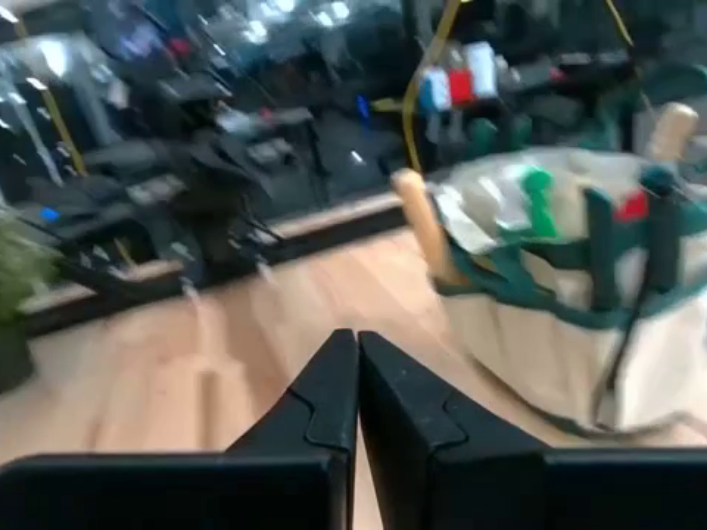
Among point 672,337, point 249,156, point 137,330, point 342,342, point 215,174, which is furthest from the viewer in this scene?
point 137,330

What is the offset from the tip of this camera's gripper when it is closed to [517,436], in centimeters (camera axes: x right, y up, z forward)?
(1.9, -0.4, -4.7)

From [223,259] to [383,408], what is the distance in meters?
0.616

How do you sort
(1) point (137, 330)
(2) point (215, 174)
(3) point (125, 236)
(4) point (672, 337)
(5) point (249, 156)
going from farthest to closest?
(3) point (125, 236)
(1) point (137, 330)
(5) point (249, 156)
(2) point (215, 174)
(4) point (672, 337)

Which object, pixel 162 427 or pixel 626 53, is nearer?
pixel 162 427

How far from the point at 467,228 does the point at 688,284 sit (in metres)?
0.136

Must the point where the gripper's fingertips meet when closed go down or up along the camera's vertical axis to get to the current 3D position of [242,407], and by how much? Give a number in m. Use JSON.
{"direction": "down", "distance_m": 0.105}

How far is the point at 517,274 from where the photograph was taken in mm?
283

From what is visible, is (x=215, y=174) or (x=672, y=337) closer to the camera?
(x=672, y=337)

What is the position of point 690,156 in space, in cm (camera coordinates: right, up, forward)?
(21.2, 6.9, 31.6)

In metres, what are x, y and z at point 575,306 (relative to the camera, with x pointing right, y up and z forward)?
(0.119, -0.023, 0.266)

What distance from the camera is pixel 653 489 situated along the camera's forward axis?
0.038 m

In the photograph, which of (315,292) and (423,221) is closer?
(423,221)

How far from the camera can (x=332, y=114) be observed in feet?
12.784

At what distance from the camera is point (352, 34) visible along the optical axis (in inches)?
146.38

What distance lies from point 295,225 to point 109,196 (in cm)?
57.7

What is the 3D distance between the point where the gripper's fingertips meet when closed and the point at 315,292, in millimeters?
483

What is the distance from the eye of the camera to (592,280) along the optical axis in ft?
0.843

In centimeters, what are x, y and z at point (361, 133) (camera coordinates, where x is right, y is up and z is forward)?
(6.0, 109.8, 398.9)

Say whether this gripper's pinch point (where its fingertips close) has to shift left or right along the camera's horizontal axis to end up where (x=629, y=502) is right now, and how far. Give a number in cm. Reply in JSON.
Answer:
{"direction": "right", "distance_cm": 1.9}

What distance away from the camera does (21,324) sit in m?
0.507

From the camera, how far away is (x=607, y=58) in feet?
8.322

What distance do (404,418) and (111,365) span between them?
53.5cm

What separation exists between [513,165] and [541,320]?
16.3cm

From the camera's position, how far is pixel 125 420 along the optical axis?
418mm

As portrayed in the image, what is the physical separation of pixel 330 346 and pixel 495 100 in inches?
100.52

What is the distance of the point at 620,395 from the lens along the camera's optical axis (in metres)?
0.285
